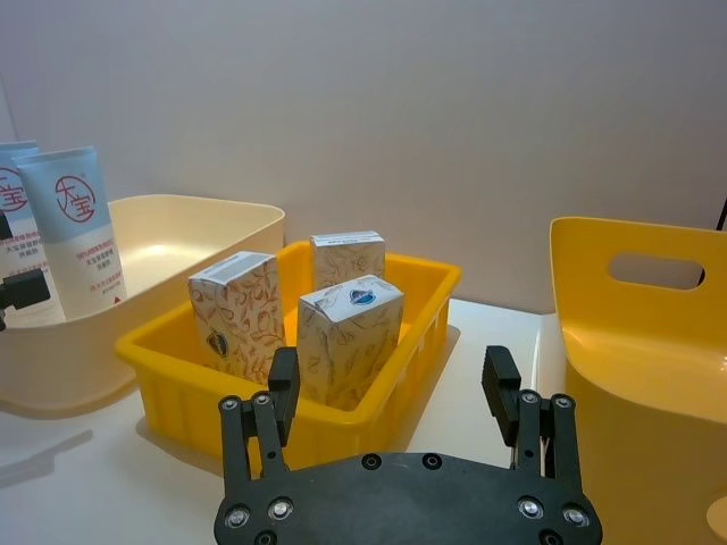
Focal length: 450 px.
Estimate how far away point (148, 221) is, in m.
0.633
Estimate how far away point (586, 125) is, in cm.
41.4
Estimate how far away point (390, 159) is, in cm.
50.0
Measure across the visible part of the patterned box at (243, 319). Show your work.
Real size ≈ 6.6 cm
Opposite edges: (198, 325), (282, 314)
Size in the image = sqrt((282 - 198)^2 + (325 - 314)^2) = 85 px
